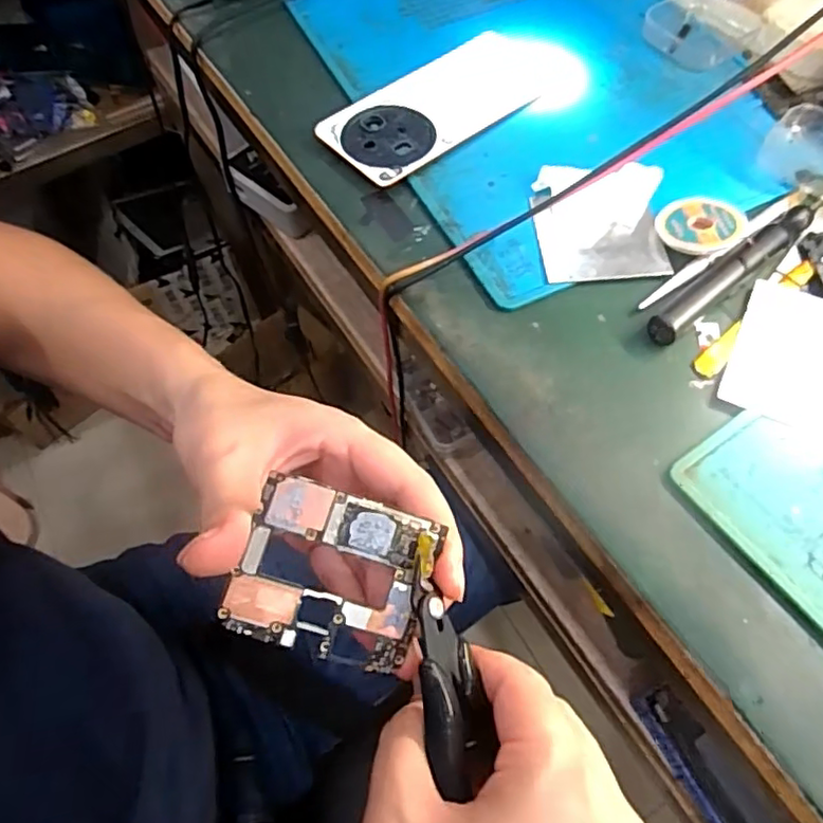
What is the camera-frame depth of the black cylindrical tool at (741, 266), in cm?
33.7
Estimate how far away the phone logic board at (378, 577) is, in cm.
22.1
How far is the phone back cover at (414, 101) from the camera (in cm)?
42.0
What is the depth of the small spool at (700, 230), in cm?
35.1
